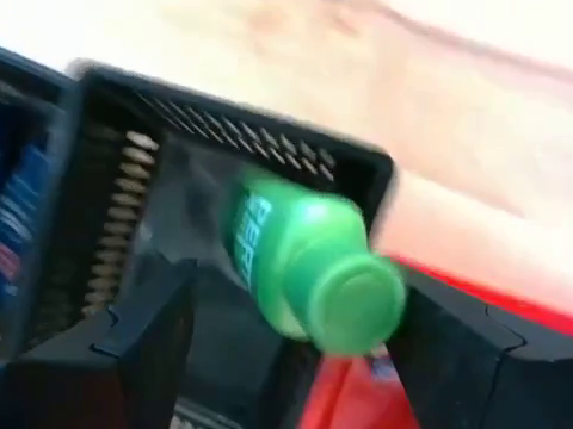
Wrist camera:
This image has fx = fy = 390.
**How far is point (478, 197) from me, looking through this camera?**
That's 16cm.

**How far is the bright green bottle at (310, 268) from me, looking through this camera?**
That's 8cm.

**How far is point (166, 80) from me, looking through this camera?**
That's 18cm.

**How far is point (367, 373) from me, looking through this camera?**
That's 17cm.

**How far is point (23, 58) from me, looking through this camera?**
That's 14cm.

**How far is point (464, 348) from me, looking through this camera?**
That's 7cm.

